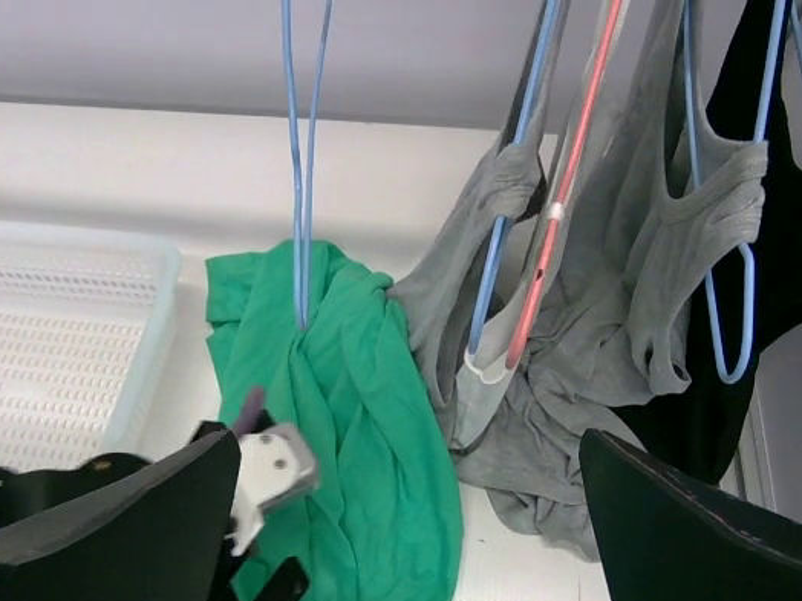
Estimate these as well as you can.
With the gripper as reference, the grey fabric at pixel (504, 168) sits to the right.
The depth of the grey fabric at pixel (504, 168) is 26.5 cm.
With the gripper as reference, the green cloth at pixel (374, 539) sits to the left.
For the fingertips to be even with the green cloth at pixel (374, 539), the arm must advance 13.4 cm.
